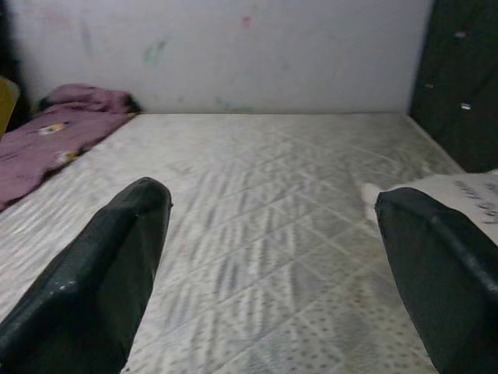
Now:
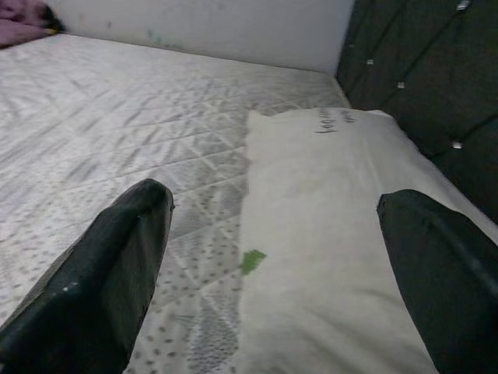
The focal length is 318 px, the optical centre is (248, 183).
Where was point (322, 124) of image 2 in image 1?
[482, 209]
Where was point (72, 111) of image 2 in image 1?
[186, 202]
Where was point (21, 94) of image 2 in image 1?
hidden
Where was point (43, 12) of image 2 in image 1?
[125, 100]
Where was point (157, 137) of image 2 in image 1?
[276, 223]
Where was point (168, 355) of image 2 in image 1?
out of view
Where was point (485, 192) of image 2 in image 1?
out of view
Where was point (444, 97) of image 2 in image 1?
out of view
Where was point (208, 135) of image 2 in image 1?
[322, 212]
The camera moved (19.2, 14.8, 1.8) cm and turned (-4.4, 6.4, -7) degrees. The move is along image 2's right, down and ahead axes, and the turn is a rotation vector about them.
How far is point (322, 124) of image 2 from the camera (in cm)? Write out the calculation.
In image 1: (482, 209)
Lens distortion: small
Corrected for the turn = (482, 209) rotated by (4.4, -6.4, 7) degrees = (427, 208)
Shift in x = 427 - 322 = 105 px
Pixels from centre = 427 - 248 = 179 px
Depth = (focal length * move right - pixels from centre * move ahead) / shift = (318 * 19.2 - 179 * 1.8) / 105 = (6105.6 - 322.2) / 105 = 5783.4 / 105 = 55.1 cm
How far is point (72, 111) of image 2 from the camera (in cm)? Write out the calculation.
In image 1: (186, 202)
Lens distortion: small
Corrected for the turn = (186, 202) rotated by (4.4, -6.4, 7) degrees = (148, 168)
Shift in x = 148 - 72 = 76 px
Pixels from centre = 148 - 248 = -100 px
Depth = (focal length * move right - pixels from centre * move ahead) / shift = (318 * 19.2 - (-100) * 1.8) / 76 = (6105.6 - (-180)) / 76 = 6285.6 / 76 = 82.7 cm
